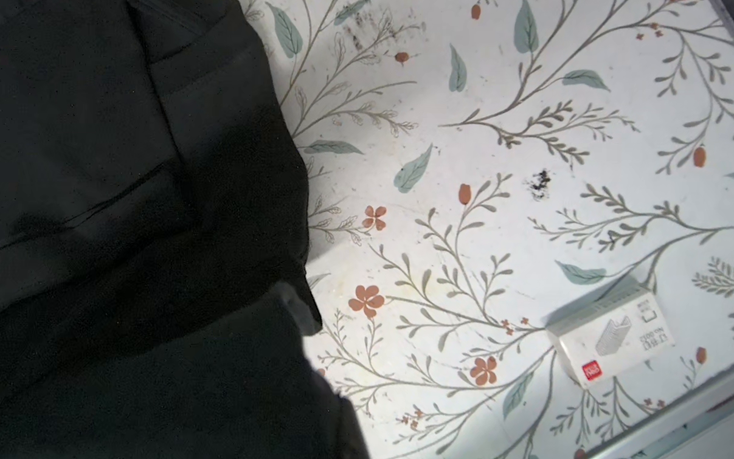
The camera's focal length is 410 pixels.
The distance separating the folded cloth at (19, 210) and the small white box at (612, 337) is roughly 34 cm.
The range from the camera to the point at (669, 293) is 26 cm.
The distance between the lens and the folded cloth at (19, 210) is 22 cm.
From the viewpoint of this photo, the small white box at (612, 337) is 24 cm away.
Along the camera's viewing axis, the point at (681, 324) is 26 cm out.
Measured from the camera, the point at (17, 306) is 23 cm away.
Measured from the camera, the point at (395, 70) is 24 cm away.
